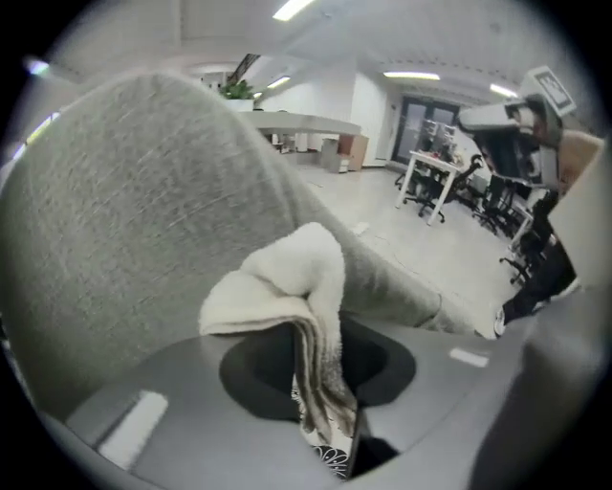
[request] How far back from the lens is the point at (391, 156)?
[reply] 452 cm.
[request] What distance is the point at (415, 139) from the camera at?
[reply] 361 cm.
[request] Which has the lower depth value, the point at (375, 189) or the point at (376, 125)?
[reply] The point at (375, 189).
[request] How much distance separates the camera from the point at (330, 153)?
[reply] 297 cm.
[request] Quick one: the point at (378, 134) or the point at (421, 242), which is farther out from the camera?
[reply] The point at (378, 134).
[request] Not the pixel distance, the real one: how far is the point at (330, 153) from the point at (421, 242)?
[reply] 274 cm.
